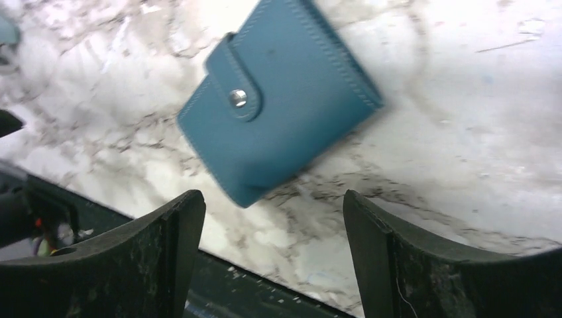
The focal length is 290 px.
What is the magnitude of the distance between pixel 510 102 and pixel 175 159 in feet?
0.67

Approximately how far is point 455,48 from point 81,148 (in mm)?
319

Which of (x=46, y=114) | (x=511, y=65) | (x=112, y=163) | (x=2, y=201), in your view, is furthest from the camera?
(x=2, y=201)

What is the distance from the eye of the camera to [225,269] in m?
0.23

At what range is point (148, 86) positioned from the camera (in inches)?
8.37

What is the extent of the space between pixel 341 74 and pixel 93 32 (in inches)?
8.50

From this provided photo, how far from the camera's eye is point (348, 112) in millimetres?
128

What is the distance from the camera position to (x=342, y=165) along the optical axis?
0.16 m

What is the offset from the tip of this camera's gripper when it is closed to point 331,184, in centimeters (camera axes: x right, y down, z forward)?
(3.3, -0.5, 1.3)

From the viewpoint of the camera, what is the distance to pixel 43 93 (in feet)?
0.95

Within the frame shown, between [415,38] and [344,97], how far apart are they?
0.132ft

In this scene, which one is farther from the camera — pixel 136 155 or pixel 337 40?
pixel 136 155

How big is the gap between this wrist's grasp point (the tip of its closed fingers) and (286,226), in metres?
0.04

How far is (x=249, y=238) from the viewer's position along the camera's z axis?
0.668ft

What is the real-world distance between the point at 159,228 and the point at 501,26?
0.15m

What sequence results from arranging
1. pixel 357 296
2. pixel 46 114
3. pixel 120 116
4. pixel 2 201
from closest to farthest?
pixel 357 296, pixel 120 116, pixel 46 114, pixel 2 201

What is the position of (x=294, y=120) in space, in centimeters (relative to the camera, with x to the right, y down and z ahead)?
(0.6, -1.9, 14.0)

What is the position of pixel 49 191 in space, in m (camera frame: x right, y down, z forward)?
(-0.280, 0.037, 0.340)

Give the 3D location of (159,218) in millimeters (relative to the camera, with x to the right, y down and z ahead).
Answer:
(-44, 21, 101)

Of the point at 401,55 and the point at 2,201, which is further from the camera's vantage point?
the point at 2,201

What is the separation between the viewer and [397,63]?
131 mm

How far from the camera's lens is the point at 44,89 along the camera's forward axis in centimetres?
28.6

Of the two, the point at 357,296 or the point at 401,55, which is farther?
the point at 357,296

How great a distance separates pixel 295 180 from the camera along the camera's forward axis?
173 mm

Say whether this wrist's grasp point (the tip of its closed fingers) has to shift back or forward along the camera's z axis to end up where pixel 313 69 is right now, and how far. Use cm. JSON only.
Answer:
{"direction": "back", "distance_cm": 2.1}

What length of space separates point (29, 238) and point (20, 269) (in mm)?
426

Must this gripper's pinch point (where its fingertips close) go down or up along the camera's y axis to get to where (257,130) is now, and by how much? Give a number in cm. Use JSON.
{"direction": "up", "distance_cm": 3.5}
